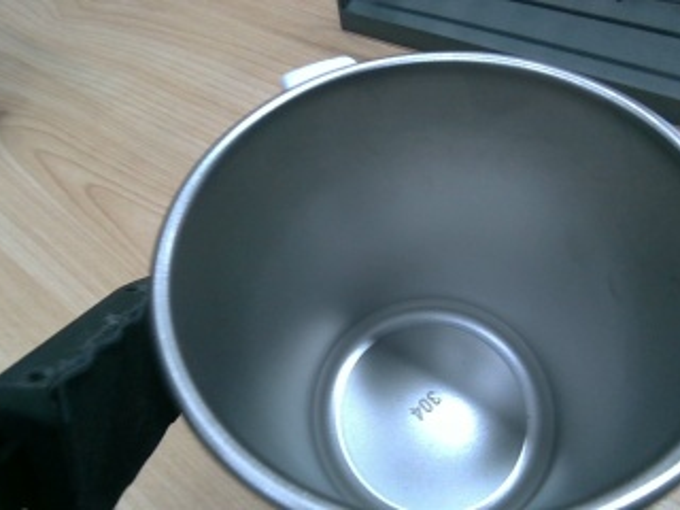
- Do you think the spot at (258,69) or the spot at (653,71) is closer to the camera? Reply in plain English.
- That's the spot at (653,71).
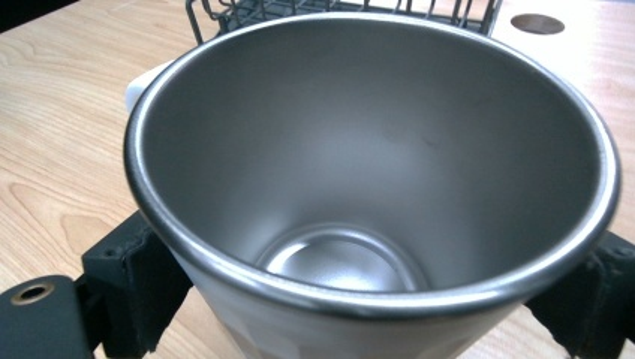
- Do you think the spot at (60,284) or the spot at (243,38) is closer to the camera? Reply in plain English.
- That's the spot at (60,284).
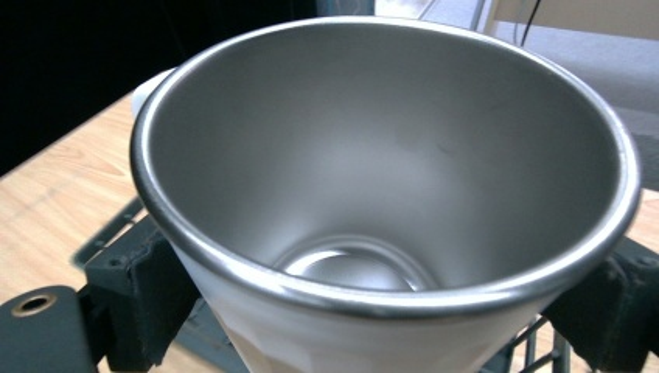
- Do you think the spot at (535,345) or the spot at (352,243) is closer to the camera? Reply in plain English.
- That's the spot at (352,243).
